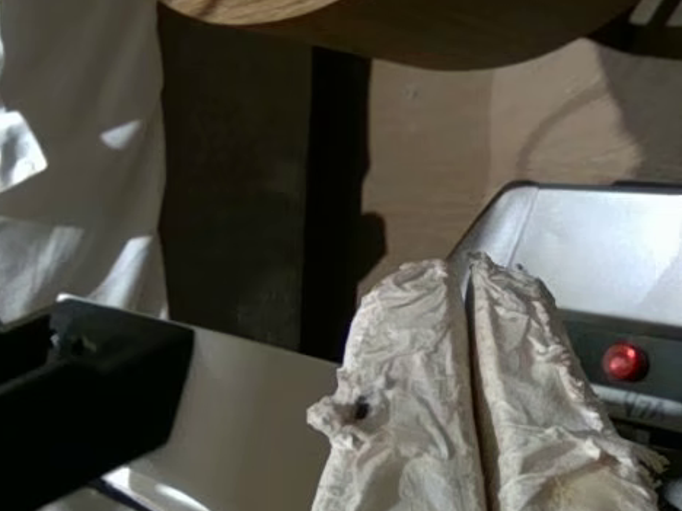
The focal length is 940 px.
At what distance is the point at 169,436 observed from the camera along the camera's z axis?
0.342m

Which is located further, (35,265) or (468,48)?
(35,265)

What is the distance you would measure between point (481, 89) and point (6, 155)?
55.5cm

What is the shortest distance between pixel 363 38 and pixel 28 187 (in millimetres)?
528

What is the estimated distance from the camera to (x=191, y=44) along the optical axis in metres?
0.993

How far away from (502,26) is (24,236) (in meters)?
0.566

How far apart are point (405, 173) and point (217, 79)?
28.6cm

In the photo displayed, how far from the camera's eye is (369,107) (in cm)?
121.8

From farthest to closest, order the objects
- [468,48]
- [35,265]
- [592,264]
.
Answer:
[35,265] → [592,264] → [468,48]

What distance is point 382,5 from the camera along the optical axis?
397mm

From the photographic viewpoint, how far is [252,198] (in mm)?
1061

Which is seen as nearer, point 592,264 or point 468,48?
point 468,48

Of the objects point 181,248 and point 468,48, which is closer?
point 468,48

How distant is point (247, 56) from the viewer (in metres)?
1.046

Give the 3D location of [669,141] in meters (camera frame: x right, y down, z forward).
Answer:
(0.332, -0.113, 0.943)

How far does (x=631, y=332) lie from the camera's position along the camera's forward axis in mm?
682

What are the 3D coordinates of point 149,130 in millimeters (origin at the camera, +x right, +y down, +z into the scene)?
(-190, -122, 953)

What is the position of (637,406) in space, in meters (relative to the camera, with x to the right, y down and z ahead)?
(0.211, 0.108, 0.649)

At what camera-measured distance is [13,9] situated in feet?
2.790

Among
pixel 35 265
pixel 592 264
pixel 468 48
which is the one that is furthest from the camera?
pixel 35 265

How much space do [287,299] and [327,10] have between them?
72.1 cm

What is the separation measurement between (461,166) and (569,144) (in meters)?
0.147

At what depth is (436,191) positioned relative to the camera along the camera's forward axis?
1155mm
